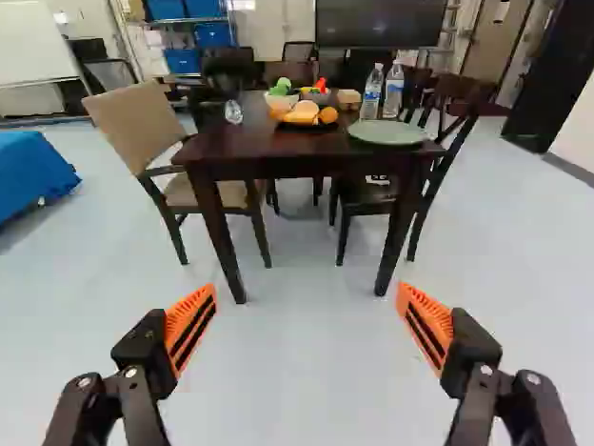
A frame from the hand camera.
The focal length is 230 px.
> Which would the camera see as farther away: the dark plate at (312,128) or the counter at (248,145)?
The dark plate
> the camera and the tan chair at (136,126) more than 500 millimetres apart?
Yes
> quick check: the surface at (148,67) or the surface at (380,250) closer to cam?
The surface at (380,250)
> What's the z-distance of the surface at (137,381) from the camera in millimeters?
About 98 millimetres
